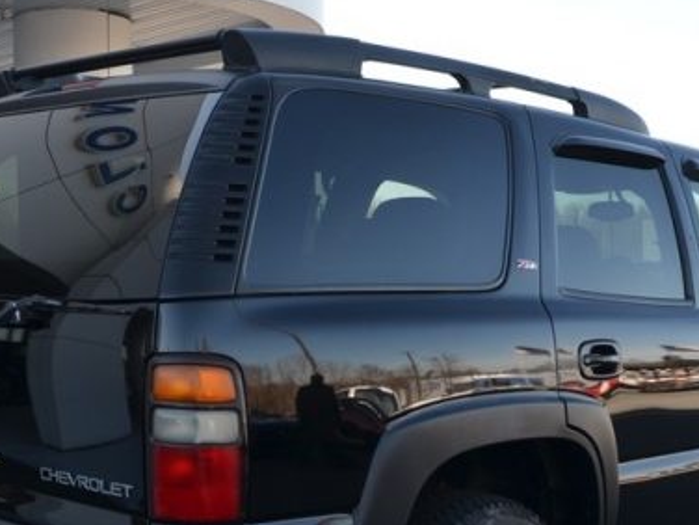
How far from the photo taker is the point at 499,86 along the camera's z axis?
13.0 feet

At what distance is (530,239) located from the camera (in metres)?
3.77

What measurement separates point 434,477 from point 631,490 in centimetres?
83

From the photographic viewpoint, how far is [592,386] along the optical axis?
3735 millimetres

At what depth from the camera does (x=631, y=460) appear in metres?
3.89

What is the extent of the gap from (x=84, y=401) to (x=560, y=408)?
1.43 m

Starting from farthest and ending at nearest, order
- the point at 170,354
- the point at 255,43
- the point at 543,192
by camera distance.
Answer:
the point at 543,192
the point at 255,43
the point at 170,354

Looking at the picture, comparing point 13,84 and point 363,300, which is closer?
point 363,300

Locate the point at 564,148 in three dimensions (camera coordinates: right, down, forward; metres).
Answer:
(0.72, -0.38, 4.05)

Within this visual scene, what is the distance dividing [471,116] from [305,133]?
0.72 meters

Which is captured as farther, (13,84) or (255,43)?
(13,84)

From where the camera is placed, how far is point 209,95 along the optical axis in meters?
3.21

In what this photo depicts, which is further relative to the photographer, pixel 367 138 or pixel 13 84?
pixel 13 84

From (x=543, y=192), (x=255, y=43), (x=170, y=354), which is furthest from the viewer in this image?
(x=543, y=192)

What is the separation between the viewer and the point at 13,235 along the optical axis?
3339 millimetres

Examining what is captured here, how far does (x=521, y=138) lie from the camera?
3888mm

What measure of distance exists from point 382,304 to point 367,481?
486mm

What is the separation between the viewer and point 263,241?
303 centimetres

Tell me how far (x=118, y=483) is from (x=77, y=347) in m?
0.36

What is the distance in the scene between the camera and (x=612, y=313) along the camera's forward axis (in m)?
3.93

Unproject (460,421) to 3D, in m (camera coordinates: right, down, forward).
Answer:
(0.30, 0.43, 3.26)

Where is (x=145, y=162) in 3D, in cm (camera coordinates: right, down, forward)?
(-53, -26, 315)

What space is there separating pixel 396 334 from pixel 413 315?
10cm
